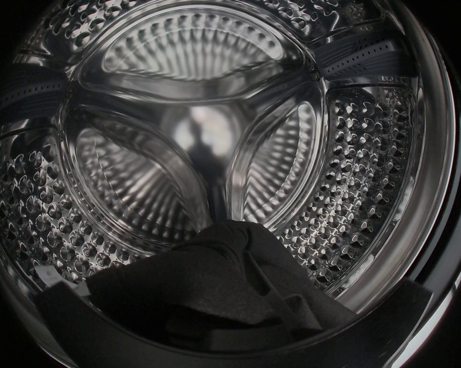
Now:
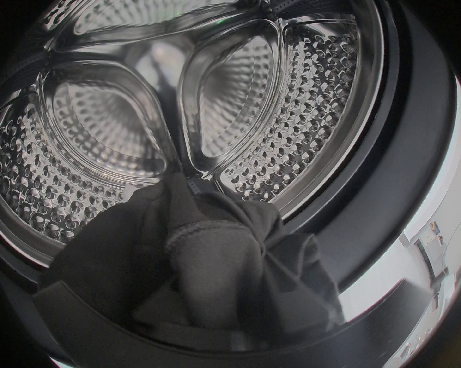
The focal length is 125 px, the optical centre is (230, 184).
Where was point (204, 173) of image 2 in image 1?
hidden
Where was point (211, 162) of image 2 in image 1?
hidden
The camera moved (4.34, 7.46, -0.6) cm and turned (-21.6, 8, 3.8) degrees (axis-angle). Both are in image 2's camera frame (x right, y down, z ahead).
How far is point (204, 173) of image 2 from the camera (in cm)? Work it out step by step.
Match in image 1: hidden, so can't triangulate
Depth by eye ≈ 30.3 cm
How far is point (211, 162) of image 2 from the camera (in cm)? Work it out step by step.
Match in image 1: hidden, so can't triangulate
Depth by eye ≈ 30.5 cm
